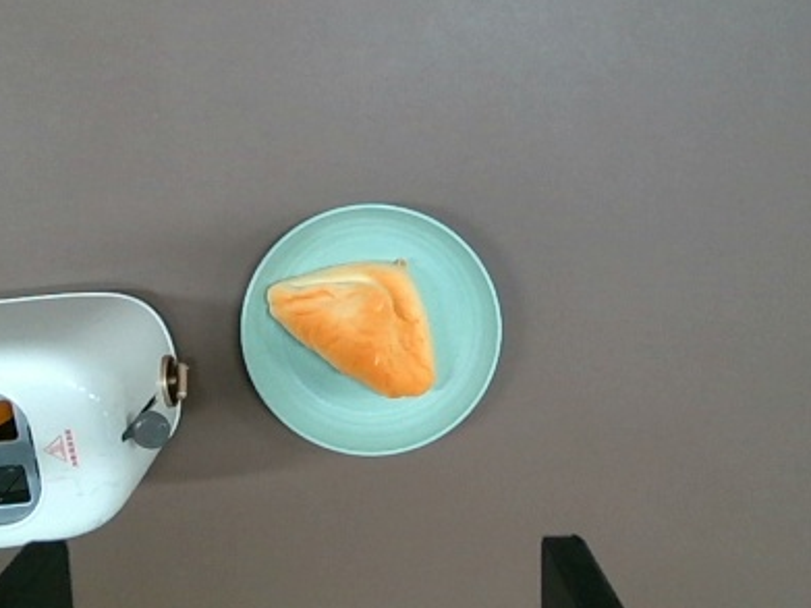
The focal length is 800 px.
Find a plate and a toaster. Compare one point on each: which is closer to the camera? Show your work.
Plate: pixel (339, 413), depth: about 63.9 cm
Toaster: pixel (90, 376), depth: about 49.1 cm
Compare the depths: 49.1 < 63.9
Closer: toaster
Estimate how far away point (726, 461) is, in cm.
65.7
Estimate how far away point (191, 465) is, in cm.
66.0
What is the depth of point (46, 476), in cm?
48.8
